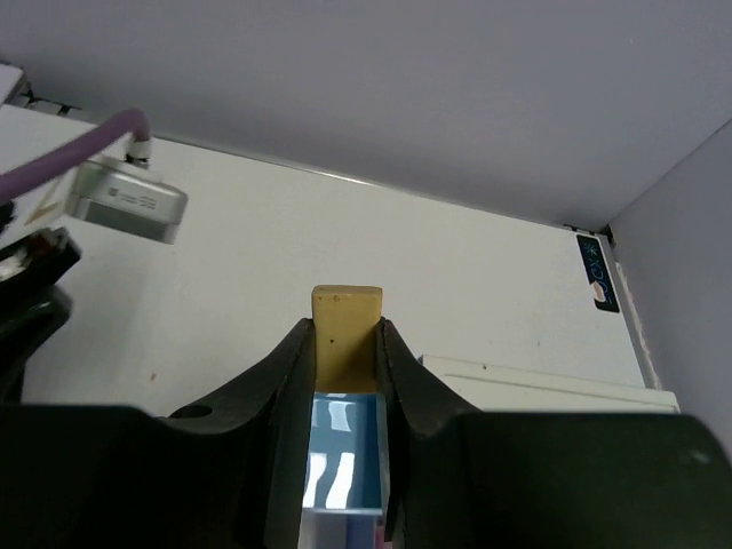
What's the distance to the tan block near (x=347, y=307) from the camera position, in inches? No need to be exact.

about 6 inches

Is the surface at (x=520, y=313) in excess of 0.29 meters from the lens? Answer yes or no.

yes

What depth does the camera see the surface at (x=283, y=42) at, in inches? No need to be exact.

about 17 inches

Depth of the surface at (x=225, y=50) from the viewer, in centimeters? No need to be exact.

about 44 centimeters

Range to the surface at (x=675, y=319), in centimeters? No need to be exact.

about 51 centimeters

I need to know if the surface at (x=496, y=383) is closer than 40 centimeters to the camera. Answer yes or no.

yes

